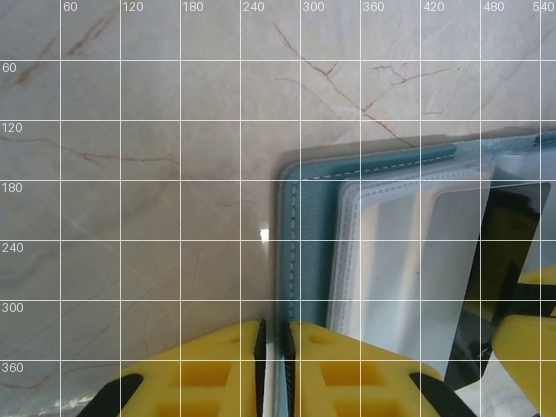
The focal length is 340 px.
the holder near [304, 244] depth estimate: 8.4 cm
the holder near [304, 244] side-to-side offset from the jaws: 0.7 cm right
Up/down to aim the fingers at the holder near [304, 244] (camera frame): up
